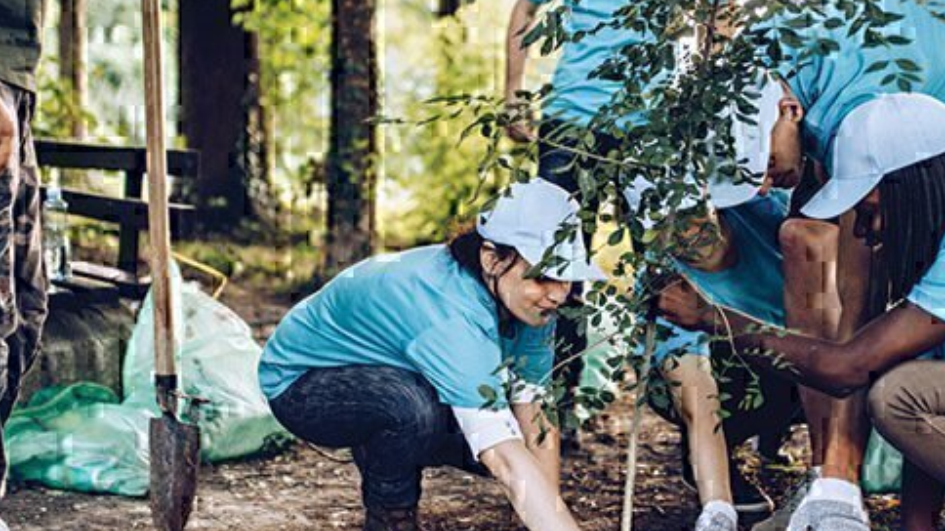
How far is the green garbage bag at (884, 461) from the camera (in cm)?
387.3
